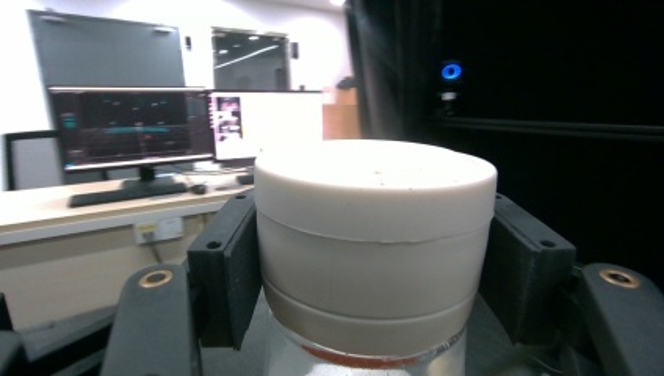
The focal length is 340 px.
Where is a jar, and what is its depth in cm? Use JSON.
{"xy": [373, 235], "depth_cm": 6.2}
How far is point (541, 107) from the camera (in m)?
1.114
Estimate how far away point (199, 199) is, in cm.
136.6
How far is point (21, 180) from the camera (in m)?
1.648
